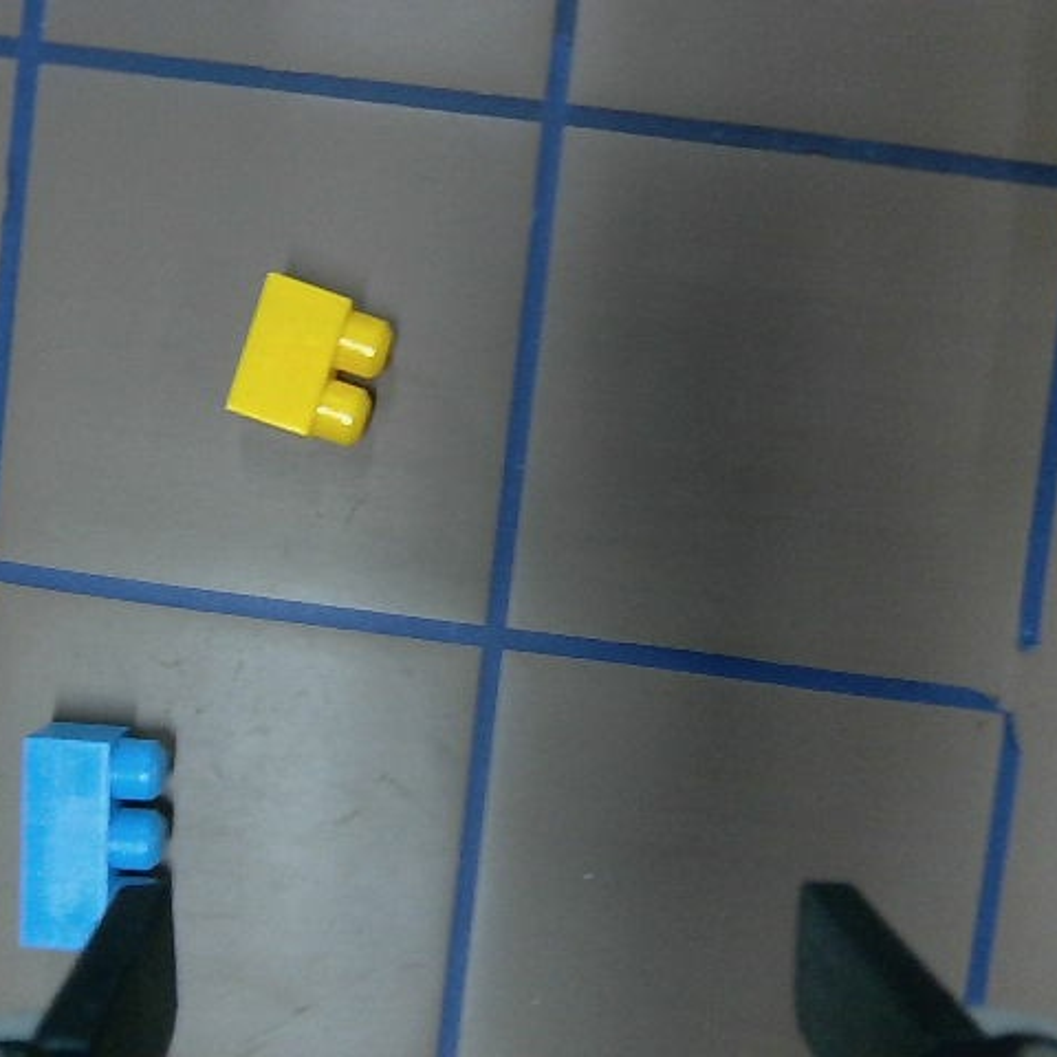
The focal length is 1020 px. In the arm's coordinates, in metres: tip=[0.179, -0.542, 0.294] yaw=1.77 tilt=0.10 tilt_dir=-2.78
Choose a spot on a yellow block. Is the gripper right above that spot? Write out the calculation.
Yellow block: pixel (307, 340)
Where the gripper would land: (456, 643)
Error right in the picture ≈ -0.061 m
Error up in the picture ≈ 0.136 m
Picture right, in the arm's axes = (cos(yaw), sin(yaw)) = (cos(1.77), sin(1.77)) = (-0.198, 0.980)
Picture up, in the arm's axes = (-sin(yaw), cos(yaw)) = (-0.980, -0.198)
Move = error right × picture right + error up × picture up = -0.061 × (-0.198, 0.980) + 0.136 × (-0.980, -0.198) = (-0.121, -0.087) m
New position = tip + move = (0.179, -0.542) + (-0.121, -0.087) = (0.058, -0.629) m
Distance to move = √((-0.121)² + (-0.087)²) = 0.149 m
Lined up (within 0.02 m)? 0.149 ≥ 0.02, so no
